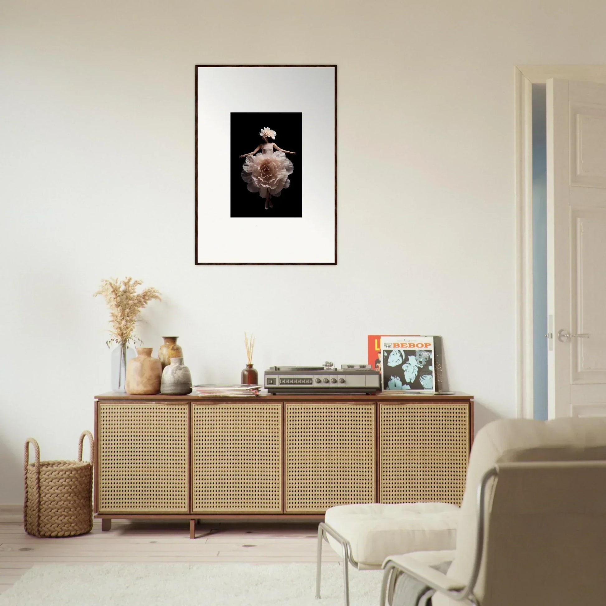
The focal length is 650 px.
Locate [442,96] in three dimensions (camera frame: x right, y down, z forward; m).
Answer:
(0.85, -1.26, 3.95)

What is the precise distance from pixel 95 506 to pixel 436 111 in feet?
9.81

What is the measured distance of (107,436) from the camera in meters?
3.45

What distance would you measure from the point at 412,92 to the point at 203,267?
5.44 ft

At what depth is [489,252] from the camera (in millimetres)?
3920

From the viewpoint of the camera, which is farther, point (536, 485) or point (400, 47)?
point (400, 47)

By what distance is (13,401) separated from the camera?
3.85m

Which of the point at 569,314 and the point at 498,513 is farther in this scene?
the point at 569,314

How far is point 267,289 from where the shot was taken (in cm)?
391

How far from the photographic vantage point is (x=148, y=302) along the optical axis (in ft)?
12.8

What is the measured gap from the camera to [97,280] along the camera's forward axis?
12.8 feet

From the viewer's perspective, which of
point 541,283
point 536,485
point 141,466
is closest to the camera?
point 536,485

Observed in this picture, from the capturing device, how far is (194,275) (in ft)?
12.8

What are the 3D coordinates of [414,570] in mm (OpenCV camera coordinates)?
(275, 660, 1603)

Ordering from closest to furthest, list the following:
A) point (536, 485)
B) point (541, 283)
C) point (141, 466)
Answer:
point (536, 485), point (141, 466), point (541, 283)

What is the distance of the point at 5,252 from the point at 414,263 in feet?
8.08

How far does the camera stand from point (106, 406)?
3459 millimetres

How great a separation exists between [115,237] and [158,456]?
4.41ft

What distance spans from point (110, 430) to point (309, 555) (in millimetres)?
1228

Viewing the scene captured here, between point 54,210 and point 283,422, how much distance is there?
1888mm

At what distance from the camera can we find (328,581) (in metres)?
2.79

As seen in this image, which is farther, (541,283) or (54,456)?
(541,283)

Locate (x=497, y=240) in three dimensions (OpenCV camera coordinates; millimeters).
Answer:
(1175, -380, 3922)
